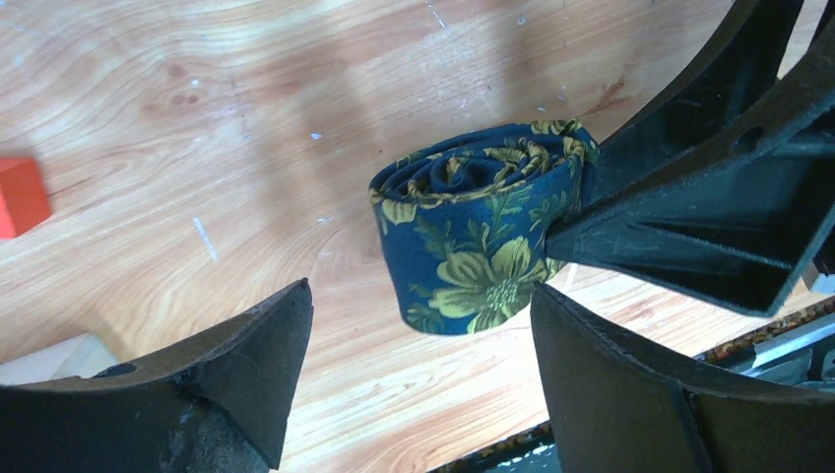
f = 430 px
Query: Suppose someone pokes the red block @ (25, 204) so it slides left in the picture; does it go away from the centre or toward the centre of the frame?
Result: Away from the centre
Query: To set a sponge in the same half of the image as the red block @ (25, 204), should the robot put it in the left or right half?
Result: Left
